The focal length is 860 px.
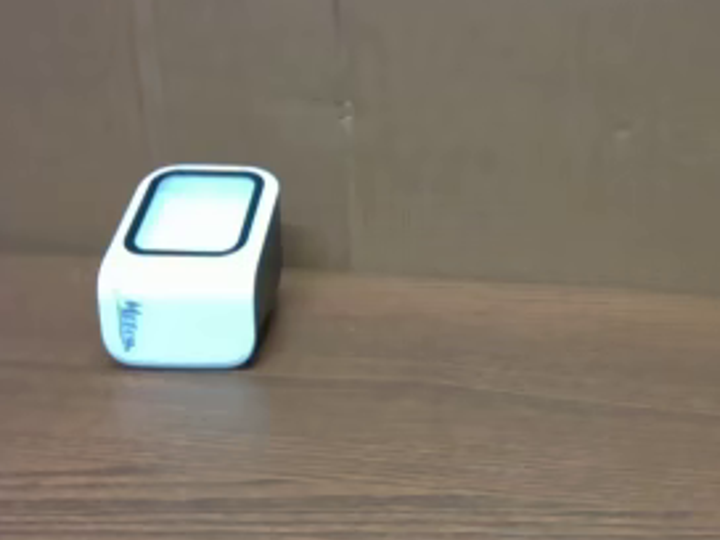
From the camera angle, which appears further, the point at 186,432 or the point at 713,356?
the point at 713,356

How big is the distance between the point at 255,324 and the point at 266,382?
0.118 feet

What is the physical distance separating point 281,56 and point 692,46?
27.9 centimetres

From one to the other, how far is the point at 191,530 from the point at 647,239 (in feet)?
1.235

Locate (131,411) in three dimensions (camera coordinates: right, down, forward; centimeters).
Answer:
(-12.1, 7.7, 49.0)

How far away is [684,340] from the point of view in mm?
539

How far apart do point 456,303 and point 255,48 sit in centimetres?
22.3

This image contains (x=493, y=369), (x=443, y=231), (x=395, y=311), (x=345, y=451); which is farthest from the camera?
(x=443, y=231)

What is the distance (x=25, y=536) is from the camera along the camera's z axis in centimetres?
40.0

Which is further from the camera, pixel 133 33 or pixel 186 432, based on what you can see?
pixel 133 33

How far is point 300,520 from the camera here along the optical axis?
395 mm

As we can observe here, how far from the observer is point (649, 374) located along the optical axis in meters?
0.500

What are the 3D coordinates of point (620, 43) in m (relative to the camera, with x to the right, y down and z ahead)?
(0.173, -0.151, 0.557)

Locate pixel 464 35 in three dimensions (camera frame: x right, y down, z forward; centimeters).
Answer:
(7.2, -15.7, 58.2)

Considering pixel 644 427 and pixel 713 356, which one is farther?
pixel 713 356

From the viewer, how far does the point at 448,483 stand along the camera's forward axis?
412mm

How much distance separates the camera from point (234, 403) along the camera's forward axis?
0.494 metres

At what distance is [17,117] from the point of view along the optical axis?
2.264ft

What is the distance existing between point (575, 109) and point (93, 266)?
37.6 centimetres

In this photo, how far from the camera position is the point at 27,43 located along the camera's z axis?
0.665 metres

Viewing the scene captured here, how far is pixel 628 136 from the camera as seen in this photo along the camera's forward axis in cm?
57.9

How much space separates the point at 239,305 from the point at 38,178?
0.274m

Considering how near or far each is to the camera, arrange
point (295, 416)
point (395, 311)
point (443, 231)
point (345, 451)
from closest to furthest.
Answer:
1. point (345, 451)
2. point (295, 416)
3. point (395, 311)
4. point (443, 231)
